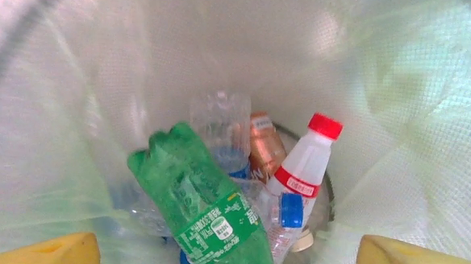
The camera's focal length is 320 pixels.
tool tip to the red cap at <306, 164>: 8 inches.
axial distance tip to the bin at <387, 104>: 6 inches.
the bin at <387, 104> lateral side: Right.
